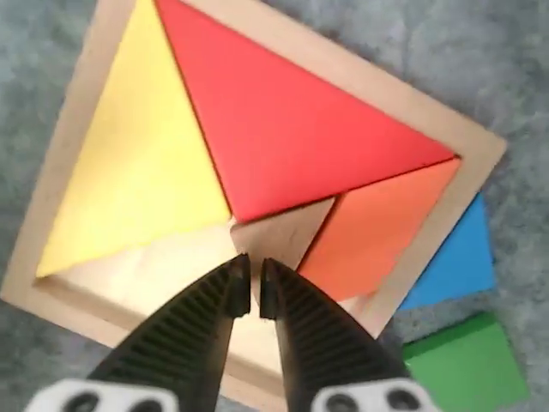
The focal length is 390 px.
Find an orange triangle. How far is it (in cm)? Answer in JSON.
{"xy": [377, 232], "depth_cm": 12.1}
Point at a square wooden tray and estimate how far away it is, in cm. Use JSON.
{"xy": [480, 147], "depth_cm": 11.4}
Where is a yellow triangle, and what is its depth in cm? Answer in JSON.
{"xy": [137, 179], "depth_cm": 11.8}
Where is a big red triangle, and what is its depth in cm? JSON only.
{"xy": [284, 129], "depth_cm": 11.2}
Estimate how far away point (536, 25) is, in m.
0.113
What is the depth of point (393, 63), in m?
0.117
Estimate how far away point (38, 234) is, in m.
0.125
